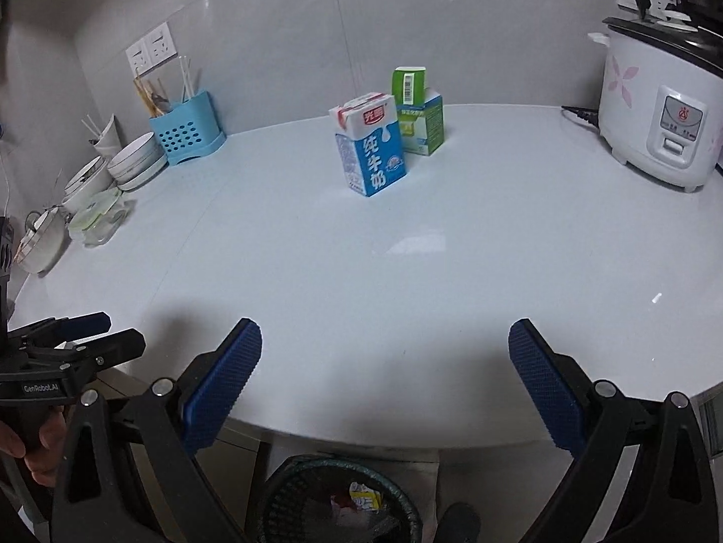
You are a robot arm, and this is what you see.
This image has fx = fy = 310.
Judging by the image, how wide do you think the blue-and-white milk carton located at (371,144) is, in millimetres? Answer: 75 millimetres.
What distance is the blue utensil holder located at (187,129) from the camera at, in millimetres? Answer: 523 millimetres.
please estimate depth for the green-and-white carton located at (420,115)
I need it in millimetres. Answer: 371 millimetres.
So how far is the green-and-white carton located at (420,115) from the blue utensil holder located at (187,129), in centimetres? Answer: 49.6 centimetres.
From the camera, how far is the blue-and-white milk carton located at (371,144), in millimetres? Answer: 328 millimetres.
